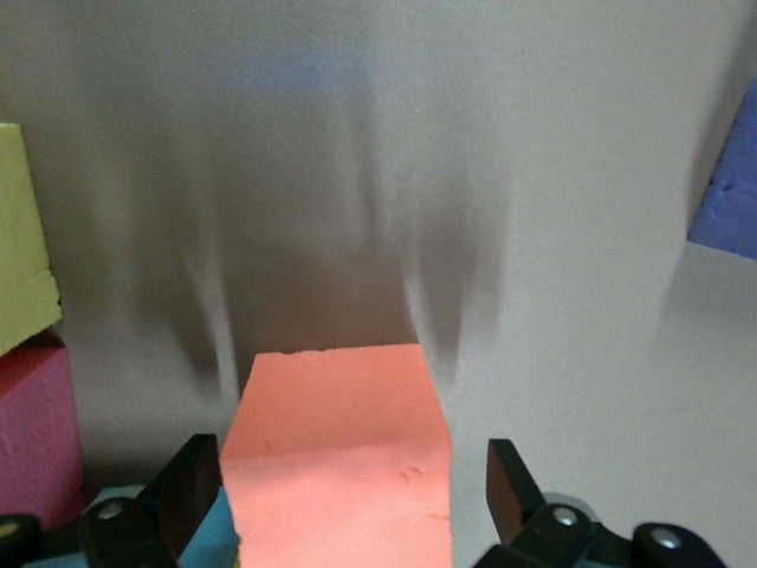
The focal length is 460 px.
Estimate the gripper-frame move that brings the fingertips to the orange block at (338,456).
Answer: 0.000 meters to the left, 0.024 meters up, 0.047 meters back
